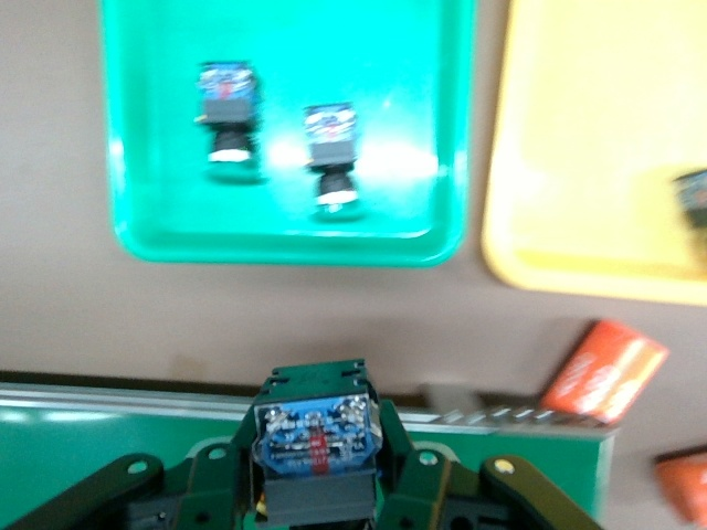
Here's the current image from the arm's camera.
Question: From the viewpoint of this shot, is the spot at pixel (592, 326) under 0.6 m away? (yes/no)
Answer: Yes.

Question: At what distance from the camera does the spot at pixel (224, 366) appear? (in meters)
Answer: 0.340

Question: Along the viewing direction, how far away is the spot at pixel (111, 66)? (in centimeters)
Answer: 29.1

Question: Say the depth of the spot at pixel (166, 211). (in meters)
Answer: 0.325

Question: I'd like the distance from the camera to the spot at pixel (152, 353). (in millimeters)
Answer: 340

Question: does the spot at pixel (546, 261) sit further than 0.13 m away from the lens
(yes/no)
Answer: Yes.

